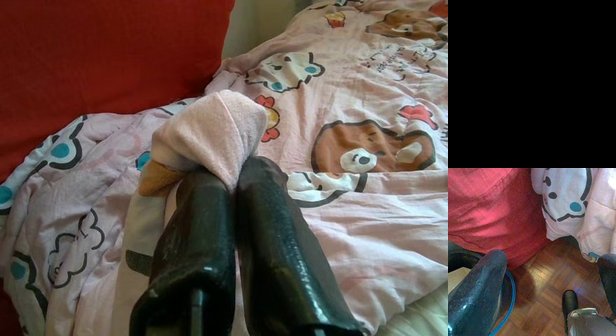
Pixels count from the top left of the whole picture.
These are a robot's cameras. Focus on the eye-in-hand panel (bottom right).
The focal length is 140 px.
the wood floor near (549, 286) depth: 0.67 metres
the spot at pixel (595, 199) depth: 0.28 metres
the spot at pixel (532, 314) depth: 0.66 metres
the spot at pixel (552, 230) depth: 0.44 metres
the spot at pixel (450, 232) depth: 0.30 metres
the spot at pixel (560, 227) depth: 0.41 metres
